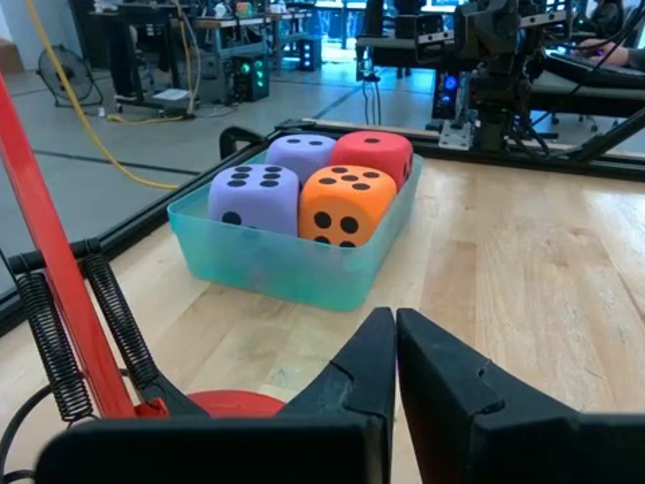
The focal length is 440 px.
(1) Not the pixel distance, the real one: how far is the point at (184,24) from the point at (315,36)?
Solution: 154 centimeters
(2) From the camera, how far is the point at (66,187)?
Solution: 272 centimeters
(3) Find the depth of the point at (184,24).
Solution: 405 centimeters
(4) Length of the straight line joining the point at (231,59) and the point at (468,404)?
Solution: 493 centimeters
(5) Less than 100 centimeters from the camera: is that where the point at (485,174) is?
Solution: yes
(6) Compare the depth of the point at (315,36) and the point at (257,288); which is closer to the camera?
Solution: the point at (257,288)
(7) dist the point at (66,187) to the point at (485,174)?
Solution: 275 centimeters
(8) Estimate how far from the lens the point at (231,59) is.
Solution: 452 centimeters
